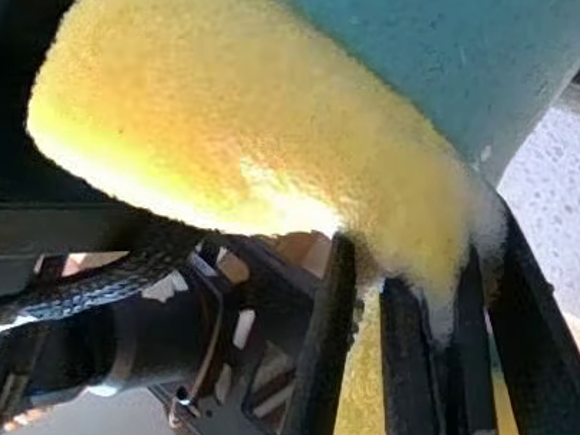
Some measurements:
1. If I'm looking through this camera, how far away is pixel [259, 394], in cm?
64.1 cm
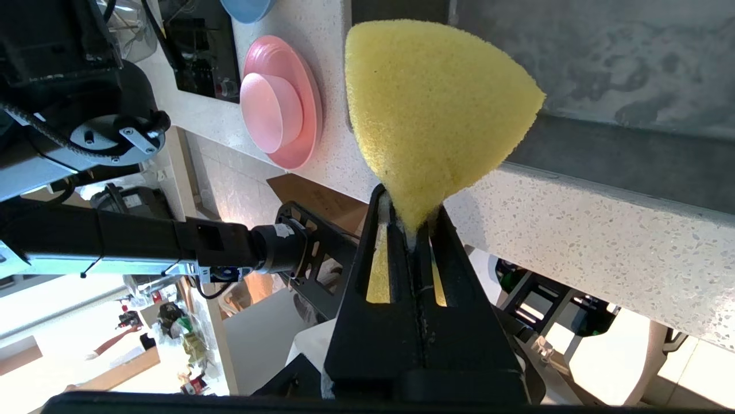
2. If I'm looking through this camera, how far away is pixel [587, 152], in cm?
39.6 cm
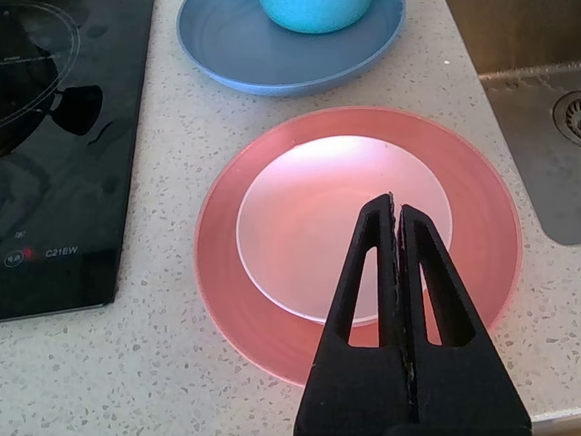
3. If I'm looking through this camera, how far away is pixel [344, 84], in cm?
34.2 cm
